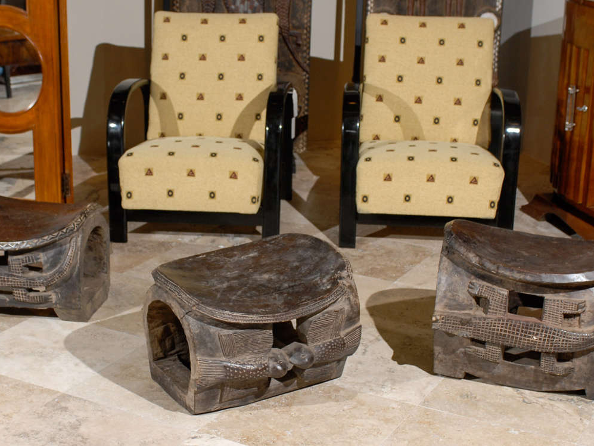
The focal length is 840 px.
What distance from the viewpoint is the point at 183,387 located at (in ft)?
7.30

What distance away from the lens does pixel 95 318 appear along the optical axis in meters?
2.80

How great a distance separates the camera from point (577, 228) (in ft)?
12.5

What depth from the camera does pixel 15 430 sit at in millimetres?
2095

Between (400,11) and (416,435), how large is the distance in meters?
3.14

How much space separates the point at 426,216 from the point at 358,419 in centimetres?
145

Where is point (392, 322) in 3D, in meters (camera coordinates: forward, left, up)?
(2.85, -0.32, -0.34)

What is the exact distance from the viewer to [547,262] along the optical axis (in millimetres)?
2302

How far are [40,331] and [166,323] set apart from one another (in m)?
0.55

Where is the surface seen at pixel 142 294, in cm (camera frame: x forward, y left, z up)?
(302, 56, -26)

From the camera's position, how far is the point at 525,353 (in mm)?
2493

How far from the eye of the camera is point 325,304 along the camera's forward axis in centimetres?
220

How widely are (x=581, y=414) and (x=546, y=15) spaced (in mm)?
3257

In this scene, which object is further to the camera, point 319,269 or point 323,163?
point 323,163

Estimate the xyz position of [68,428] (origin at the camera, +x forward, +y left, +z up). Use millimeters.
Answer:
(2115, 580, -522)

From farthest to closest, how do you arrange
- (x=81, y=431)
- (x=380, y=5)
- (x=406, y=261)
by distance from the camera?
(x=380, y=5) → (x=406, y=261) → (x=81, y=431)

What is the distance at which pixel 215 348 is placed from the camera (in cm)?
210

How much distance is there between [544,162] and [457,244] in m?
3.01

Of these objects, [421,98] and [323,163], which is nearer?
[421,98]

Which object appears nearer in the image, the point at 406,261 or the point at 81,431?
the point at 81,431

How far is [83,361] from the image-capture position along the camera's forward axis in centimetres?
249

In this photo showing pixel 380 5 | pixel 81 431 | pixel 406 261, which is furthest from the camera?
pixel 380 5

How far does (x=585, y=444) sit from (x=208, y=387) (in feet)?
3.14
